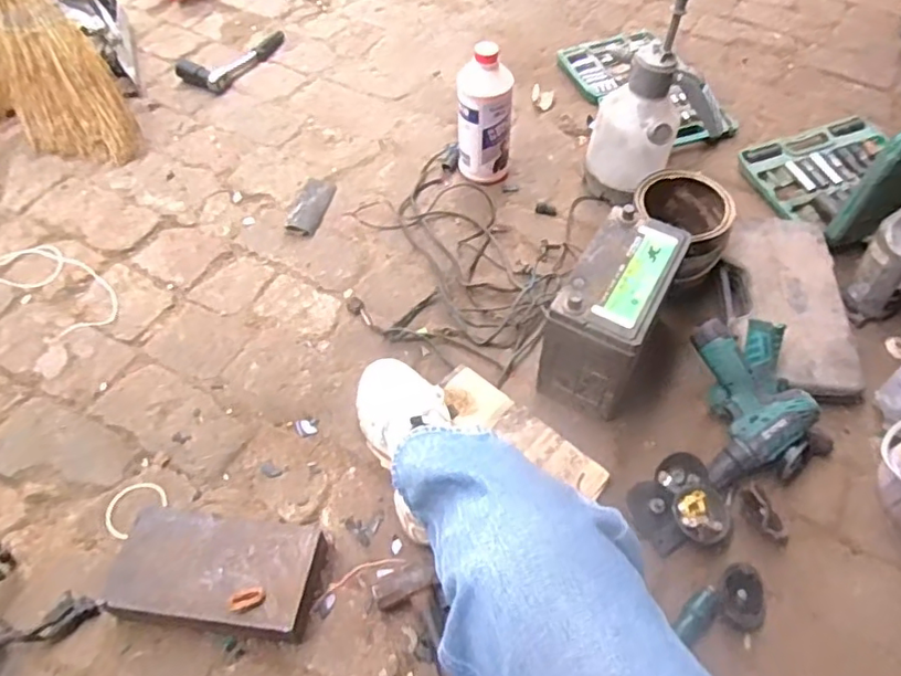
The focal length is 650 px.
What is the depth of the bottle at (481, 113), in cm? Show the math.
Edge pixels: (484, 41), (484, 185)
Actual size ≈ 25.0 cm
Apparent size = 185 − 41 = 144 px
Distance = focal length × actual size / apparent size = 650 × 25.0 / 144 = 112.8 cm
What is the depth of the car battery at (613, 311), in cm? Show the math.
Edge pixels: (644, 217), (564, 404)
Actual size ≈ 29.1 cm
Apparent size = √((644 − 564)² + (404 − 217)²) = 203 px
Distance = focal length × actual size / apparent size = 650 × 29.1 / 203 = 93.2 cm
